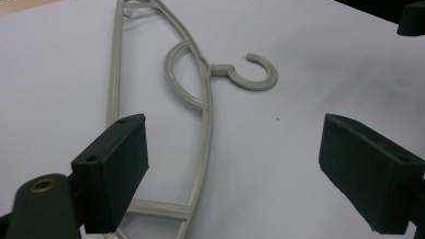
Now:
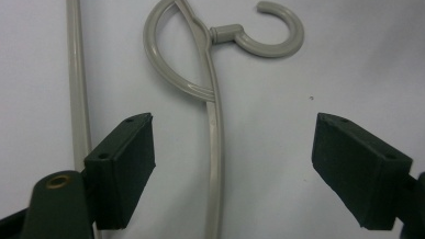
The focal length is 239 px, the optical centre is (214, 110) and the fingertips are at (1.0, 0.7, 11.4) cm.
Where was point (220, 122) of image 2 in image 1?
[211, 123]
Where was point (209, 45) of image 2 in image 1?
[209, 75]
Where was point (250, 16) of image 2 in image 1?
[241, 62]
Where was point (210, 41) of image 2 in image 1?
[210, 72]
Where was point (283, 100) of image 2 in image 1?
[258, 118]
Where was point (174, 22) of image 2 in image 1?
[185, 58]
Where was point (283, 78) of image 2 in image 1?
[260, 103]
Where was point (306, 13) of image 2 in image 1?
[281, 65]
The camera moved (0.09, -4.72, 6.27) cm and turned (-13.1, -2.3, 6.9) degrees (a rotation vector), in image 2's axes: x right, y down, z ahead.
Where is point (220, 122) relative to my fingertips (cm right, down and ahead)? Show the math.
Same point in image 1: (211, 123)
Lens distortion: small
With the camera's turn undone = (211, 123) rotated by (13.1, 2.3, -6.9) degrees = (219, 68)
Parallax in y = 68 - 122 = -54 px
Pixels from centre = 68 - 110 = -42 px
Depth = (focal length * move down - pixels from centre * move ahead) / parallax = (239 * (-4.72) - (-42) * 6.27) / (-54) = (-1128.08 - (-263.34)) / (-54) = -864.74 / (-54) = 16.0 cm
Right of the camera = (x - centre x) * depth / focal length = (220 - 214) * 16.0 / 239 = 0.4 cm
Down from the camera = (y - centre y) * depth / focal length = (122 - 110) * 16.0 / 239 = 0.8 cm
Offset = (right, down, depth) - fingertips = (0.4, 0.8, 16.0) - (1.0, 0.7, 11.4) = (-0.6, 0.1, 4.6) cm
Between the fingers? no
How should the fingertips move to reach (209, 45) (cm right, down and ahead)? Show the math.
Same point in image 1: (209, 75)
Lens distortion: small
With the camera's turn undone = (209, 75) rotated by (13.1, 2.3, -6.9) degrees = (211, 17)
Parallax in y = 17 - 45 = -28 px
Pixels from centre = 17 - 110 = -93 px
Depth = (focal length * move down - pixels from centre * move ahead) / parallax = (239 * (-4.72) - (-93) * 6.27) / (-28) = (-1128.08 - (-583.11)) / (-28) = -544.97 / (-28) = 19.5 cm
Right of the camera = (x - centre x) * depth / focal length = (209 - 214) * 19.5 / 239 = -0.4 cm
Down from the camera = (y - centre y) * depth / focal length = (45 - 110) * 19.5 / 239 = -5.3 cm
Offset = (right, down, depth) - fingertips = (-0.4, -5.3, 19.5) - (1.0, 0.7, 11.4) = (-1.4, -6.0, 8.1) cm
Between the fingers? no
